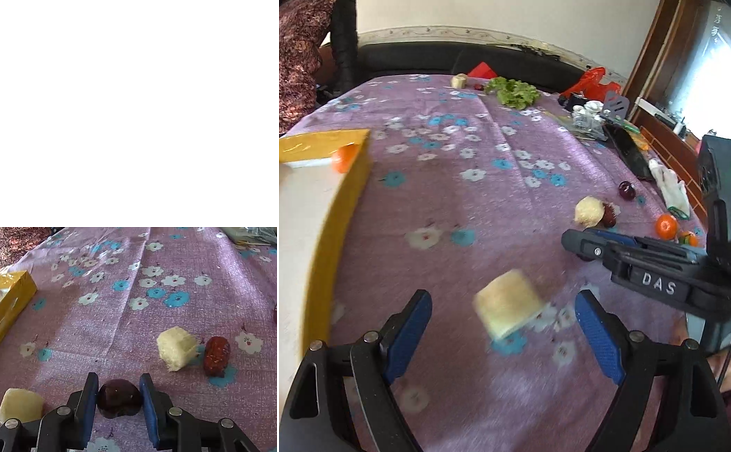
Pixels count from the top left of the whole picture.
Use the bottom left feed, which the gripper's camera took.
1. How far back from the lens is pixel (57,270) in centimetres? Roughly is fine. Leave out the unit.
28
2. I'd like the distance from the camera to the purple flowered tablecloth near (176,256). Measure in centimetres. Roughly is fine. Leave out the unit.
22
3. What depth would a depth sensor at the camera report for the dark plum near (119,398) in centimetres? Roughly is fine. Leave out the unit.
10
4. Is it the case that the wrinkled red date near (216,355) is closer to the camera than pixel (177,425)?
No
5. Need depth of pixel (237,294) from the camera. Measure in centimetres. Roughly is fine. Leave out the unit.
16
